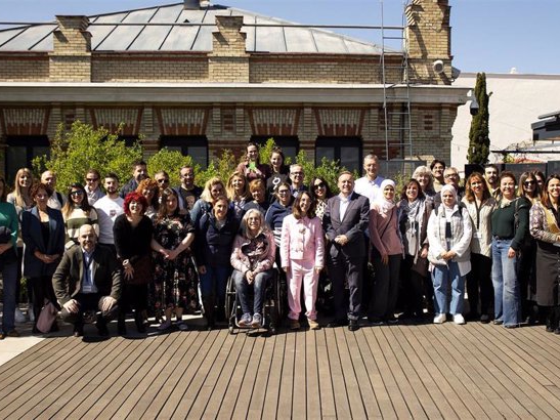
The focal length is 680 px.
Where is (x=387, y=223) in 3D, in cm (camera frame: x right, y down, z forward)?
(147, 19, 929)

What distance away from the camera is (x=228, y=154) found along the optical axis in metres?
18.8

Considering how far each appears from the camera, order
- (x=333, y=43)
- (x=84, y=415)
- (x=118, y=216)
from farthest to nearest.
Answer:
(x=333, y=43) > (x=118, y=216) > (x=84, y=415)

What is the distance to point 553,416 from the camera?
567 cm

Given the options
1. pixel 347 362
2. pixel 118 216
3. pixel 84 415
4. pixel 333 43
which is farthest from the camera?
pixel 333 43

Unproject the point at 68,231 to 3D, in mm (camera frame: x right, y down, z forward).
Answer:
(-2827, 280, 9142)

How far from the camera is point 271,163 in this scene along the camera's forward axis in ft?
34.6

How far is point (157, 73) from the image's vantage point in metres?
19.2

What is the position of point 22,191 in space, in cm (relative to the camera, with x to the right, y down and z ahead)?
(-350, -26, 930)

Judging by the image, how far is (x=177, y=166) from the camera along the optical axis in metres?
15.3

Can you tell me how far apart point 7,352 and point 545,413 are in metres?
5.88

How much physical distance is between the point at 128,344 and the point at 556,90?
4819cm

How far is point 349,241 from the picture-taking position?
8.97m

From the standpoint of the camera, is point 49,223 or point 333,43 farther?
point 333,43

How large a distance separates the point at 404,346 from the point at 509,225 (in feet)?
7.40

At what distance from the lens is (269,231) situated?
907 cm

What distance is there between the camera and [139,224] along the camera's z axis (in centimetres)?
877

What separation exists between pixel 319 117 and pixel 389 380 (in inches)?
525

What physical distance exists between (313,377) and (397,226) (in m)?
3.29

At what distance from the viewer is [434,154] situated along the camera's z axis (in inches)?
759

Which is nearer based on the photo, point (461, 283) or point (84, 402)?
point (84, 402)

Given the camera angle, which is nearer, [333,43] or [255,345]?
[255,345]

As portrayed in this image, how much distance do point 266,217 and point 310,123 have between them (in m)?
10.4
